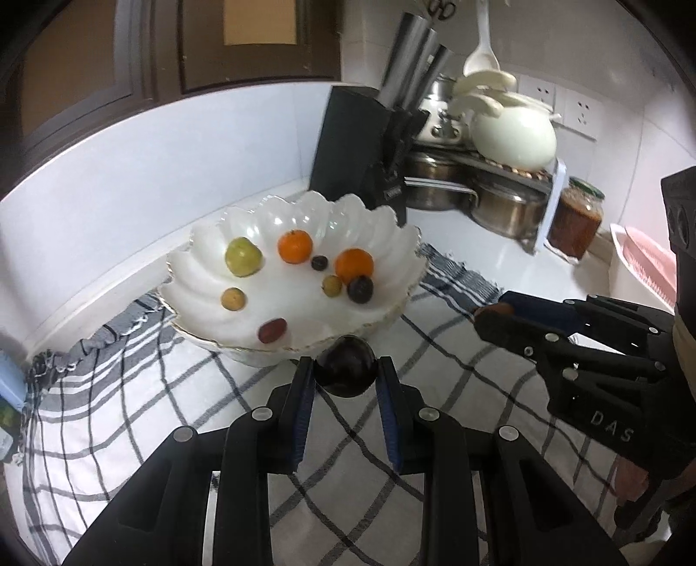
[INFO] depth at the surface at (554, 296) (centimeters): 30
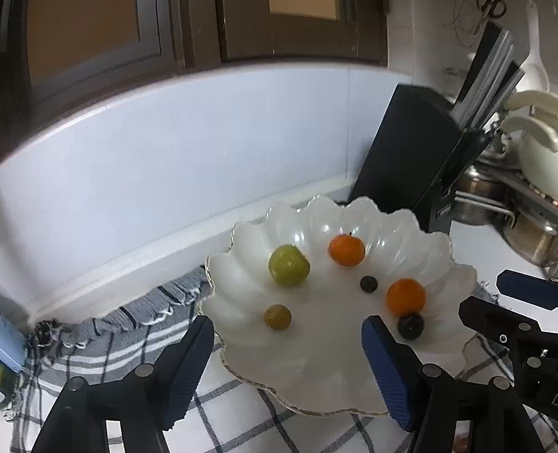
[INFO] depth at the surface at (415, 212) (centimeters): 31
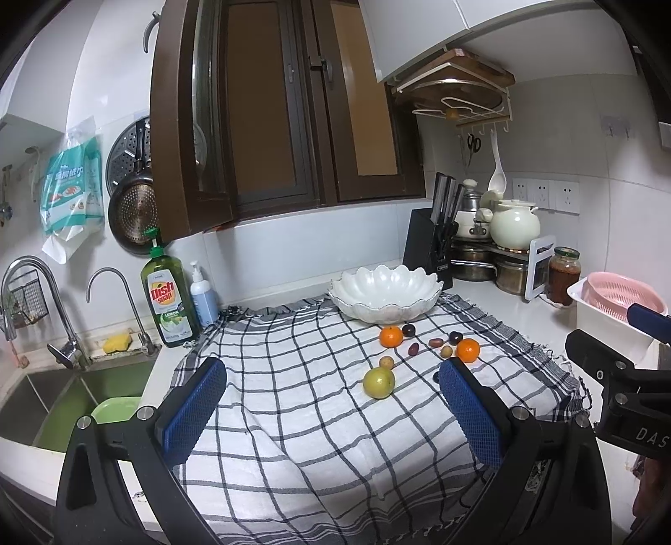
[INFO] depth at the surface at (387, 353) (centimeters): 46
